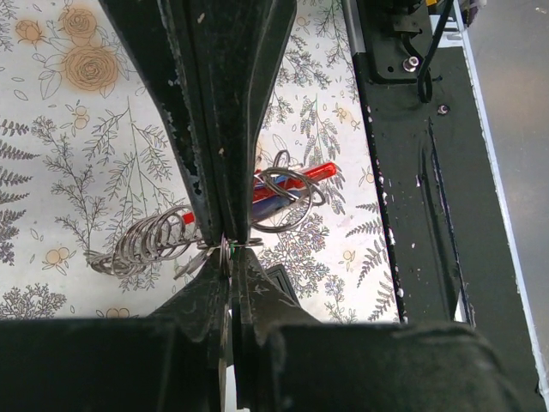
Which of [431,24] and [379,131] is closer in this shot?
[379,131]

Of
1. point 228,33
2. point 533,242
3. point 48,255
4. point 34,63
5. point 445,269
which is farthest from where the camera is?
point 533,242

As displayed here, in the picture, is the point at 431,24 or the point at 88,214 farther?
the point at 431,24

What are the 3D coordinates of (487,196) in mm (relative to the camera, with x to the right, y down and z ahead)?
(201, -9, 367)

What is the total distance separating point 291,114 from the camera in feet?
1.08

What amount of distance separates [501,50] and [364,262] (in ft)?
0.91

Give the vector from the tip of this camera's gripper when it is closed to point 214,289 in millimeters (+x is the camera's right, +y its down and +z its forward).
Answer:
(0, 1, -54)

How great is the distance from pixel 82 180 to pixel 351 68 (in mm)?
259

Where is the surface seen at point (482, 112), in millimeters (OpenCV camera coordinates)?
(205, -92, 384)

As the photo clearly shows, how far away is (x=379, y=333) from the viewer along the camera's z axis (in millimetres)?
33

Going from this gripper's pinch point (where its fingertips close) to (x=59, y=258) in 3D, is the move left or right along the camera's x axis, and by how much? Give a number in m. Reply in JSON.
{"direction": "left", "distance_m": 0.142}

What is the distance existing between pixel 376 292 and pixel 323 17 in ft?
0.85

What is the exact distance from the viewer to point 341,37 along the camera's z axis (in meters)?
0.36

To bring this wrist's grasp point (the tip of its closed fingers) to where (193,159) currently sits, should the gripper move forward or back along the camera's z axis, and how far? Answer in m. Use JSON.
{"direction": "back", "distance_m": 0.066}

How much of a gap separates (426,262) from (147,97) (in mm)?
280

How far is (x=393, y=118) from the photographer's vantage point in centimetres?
35.6

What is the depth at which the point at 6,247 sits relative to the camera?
0.813 ft

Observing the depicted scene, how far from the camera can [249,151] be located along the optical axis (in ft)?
0.28

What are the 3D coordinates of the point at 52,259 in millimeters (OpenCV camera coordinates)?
(-163, 39, 255)

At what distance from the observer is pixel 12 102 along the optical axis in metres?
0.27

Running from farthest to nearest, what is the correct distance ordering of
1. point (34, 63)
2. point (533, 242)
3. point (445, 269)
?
point (533, 242) > point (445, 269) > point (34, 63)

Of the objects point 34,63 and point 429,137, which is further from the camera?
point 429,137

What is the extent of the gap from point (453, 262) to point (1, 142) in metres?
0.39

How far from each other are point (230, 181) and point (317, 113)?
0.879ft

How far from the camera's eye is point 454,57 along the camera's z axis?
0.39 m

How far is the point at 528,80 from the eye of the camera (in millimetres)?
409

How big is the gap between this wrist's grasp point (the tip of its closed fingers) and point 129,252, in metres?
0.15
